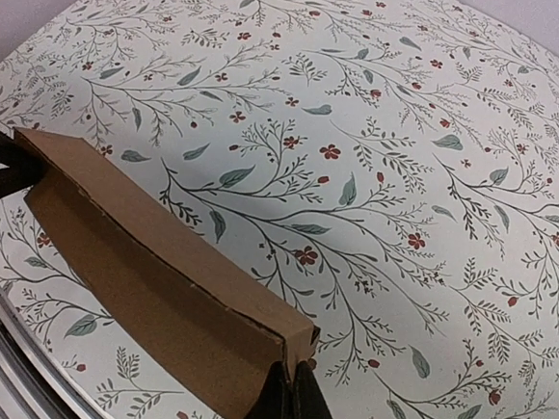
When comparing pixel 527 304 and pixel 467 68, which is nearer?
pixel 527 304

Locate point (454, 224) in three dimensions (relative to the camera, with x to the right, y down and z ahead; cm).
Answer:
(14.6, 1.3, 24.8)

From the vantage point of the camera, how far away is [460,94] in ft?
1.04

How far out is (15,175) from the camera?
14.7cm

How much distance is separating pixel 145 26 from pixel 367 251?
406mm

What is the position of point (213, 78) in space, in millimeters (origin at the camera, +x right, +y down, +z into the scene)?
(-70, -138, 324)

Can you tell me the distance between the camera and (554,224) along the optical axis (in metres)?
0.24

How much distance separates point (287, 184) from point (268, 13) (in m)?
0.27

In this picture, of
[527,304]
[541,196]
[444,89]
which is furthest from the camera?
[444,89]

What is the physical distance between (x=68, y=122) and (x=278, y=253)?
27.3cm

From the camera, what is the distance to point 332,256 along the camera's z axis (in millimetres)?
239

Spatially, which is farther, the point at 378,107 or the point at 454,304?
the point at 378,107

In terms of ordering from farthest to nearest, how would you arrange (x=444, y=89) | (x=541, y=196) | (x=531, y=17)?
1. (x=531, y=17)
2. (x=444, y=89)
3. (x=541, y=196)

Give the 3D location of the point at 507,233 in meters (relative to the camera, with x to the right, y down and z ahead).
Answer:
(0.202, 0.022, 0.243)

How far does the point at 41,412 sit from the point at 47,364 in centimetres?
4.3

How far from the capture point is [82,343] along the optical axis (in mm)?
208

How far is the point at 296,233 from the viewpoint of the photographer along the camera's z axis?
0.812ft

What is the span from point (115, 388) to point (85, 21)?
0.52 m

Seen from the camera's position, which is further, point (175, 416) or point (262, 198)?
point (262, 198)

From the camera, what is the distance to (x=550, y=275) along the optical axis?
224 millimetres

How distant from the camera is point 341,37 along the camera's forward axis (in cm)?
35.7

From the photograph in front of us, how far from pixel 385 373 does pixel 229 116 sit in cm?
25.4

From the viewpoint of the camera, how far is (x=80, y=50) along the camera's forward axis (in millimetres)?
367
